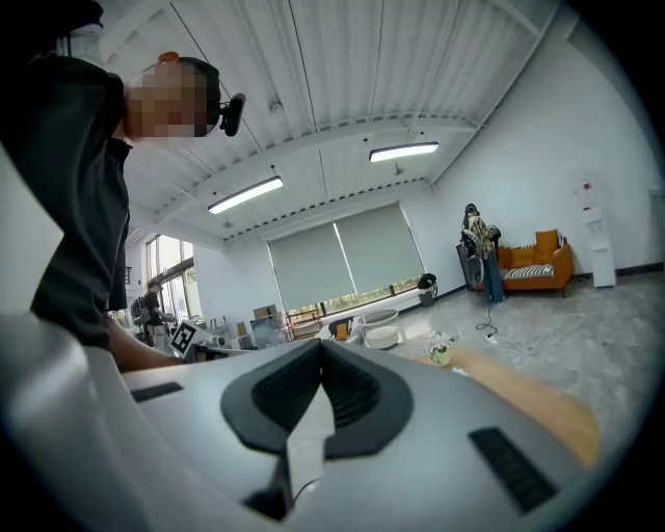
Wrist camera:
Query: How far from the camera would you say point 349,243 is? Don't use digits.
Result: twelve feet
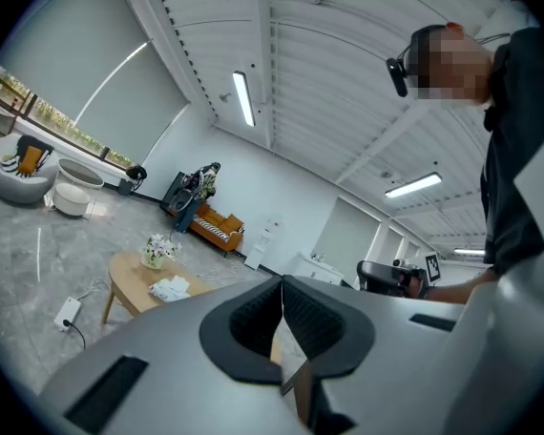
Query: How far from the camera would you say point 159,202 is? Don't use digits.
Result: twelve feet
